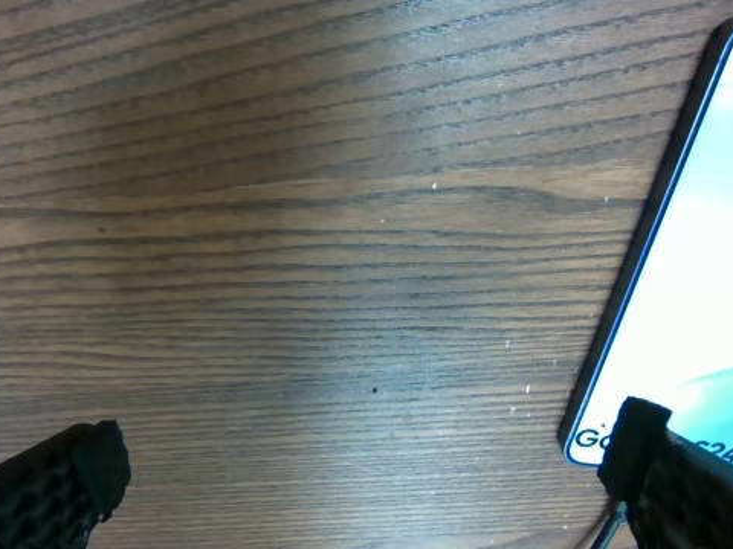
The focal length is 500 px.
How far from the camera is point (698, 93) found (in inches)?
5.68

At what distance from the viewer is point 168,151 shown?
0.148 m

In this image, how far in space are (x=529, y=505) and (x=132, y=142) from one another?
210 mm

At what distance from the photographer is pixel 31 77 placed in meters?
0.138

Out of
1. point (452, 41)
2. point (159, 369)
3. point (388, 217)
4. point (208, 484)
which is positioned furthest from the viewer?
point (208, 484)

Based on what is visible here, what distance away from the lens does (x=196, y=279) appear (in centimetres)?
16.6

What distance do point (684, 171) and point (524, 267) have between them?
54mm

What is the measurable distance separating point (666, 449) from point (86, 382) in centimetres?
18.4

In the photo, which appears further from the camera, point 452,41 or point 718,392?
point 718,392

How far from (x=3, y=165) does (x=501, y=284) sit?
0.164 m

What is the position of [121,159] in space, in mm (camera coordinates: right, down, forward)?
(-75, -35, 148)

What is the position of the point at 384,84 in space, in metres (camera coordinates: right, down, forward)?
(0.005, -0.055, 0.143)

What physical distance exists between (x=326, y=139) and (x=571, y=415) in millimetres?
137

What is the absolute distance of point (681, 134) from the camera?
0.491 feet

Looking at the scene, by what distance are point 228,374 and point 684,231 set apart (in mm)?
161

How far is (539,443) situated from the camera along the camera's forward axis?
201mm

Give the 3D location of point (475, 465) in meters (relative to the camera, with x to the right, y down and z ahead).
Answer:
(0.045, 0.079, 0.205)

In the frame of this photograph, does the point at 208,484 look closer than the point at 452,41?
No

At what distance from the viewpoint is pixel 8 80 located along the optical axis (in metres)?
0.138

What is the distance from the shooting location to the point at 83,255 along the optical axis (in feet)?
0.526

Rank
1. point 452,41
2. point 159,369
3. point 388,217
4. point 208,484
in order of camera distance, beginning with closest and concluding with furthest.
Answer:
point 452,41
point 388,217
point 159,369
point 208,484

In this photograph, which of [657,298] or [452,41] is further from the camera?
[657,298]

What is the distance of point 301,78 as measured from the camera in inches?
5.58
